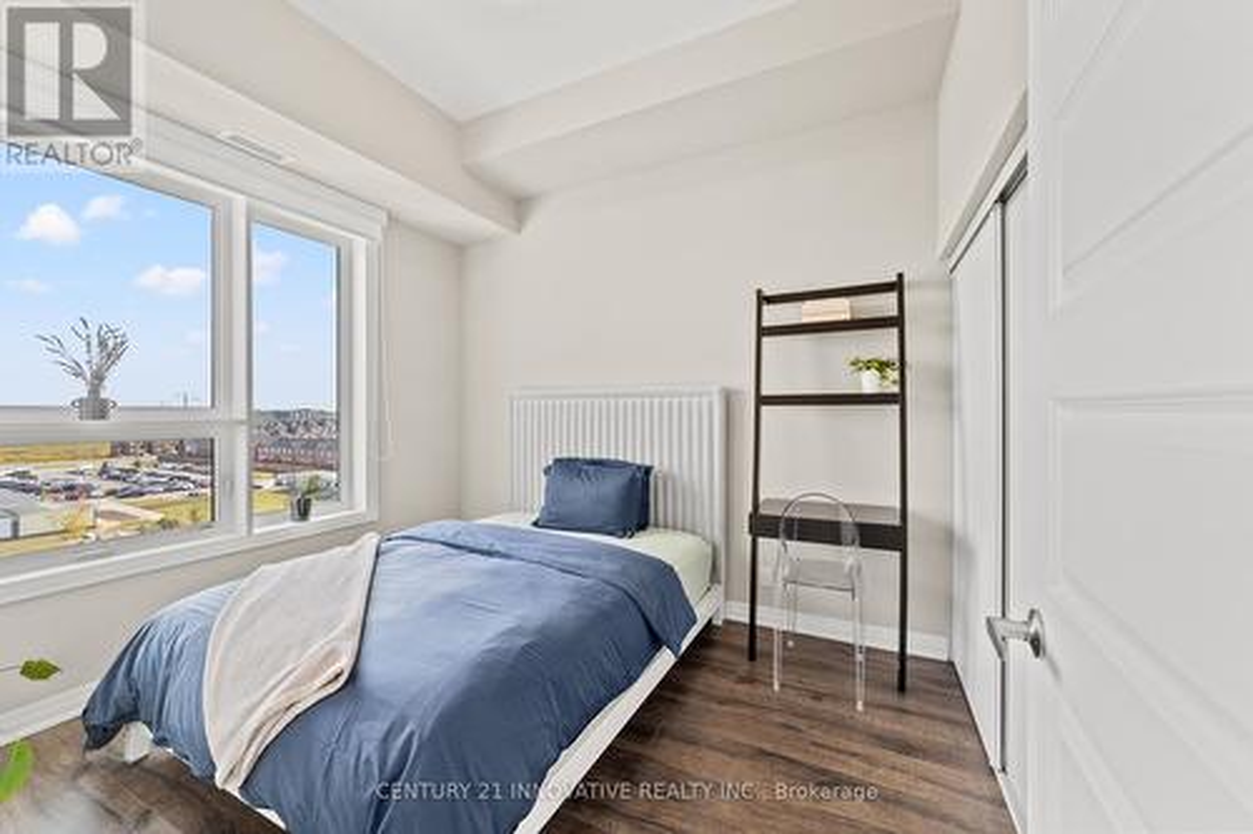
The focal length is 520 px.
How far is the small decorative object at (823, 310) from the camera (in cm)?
250.8
